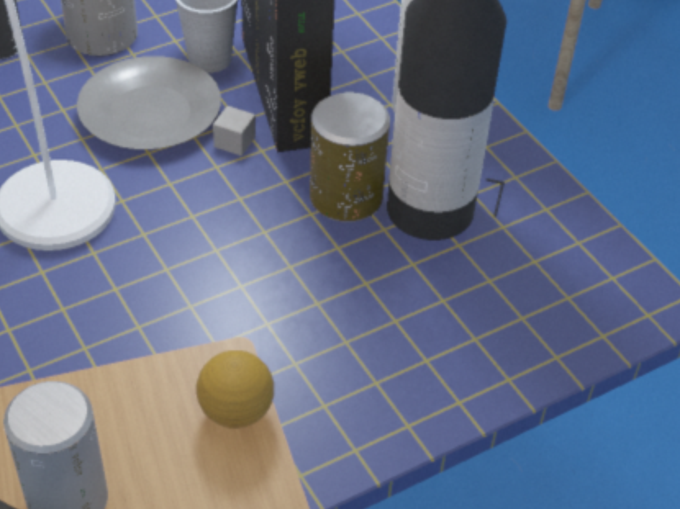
- What is the distance between the camera and the ball at (235, 388)? Roughly is fine. Answer in a sentence.
- The ball at (235, 388) is at a depth of 1007 mm.
- Estimate depth: the cube at (235, 130). Roughly is fine. Answer in a sentence.
- The cube at (235, 130) sits 1267 mm from the camera.
- What's the depth to the point at (359, 110)? Roughly is fine. Answer in a sentence.
- The depth of the point at (359, 110) is 1176 mm.
- what's the real distance the point at (359, 110) to the cube at (235, 130)
Roughly is fine. Answer in a sentence.
- A straight line from the point at (359, 110) to the cube at (235, 130) would be 156 mm long.
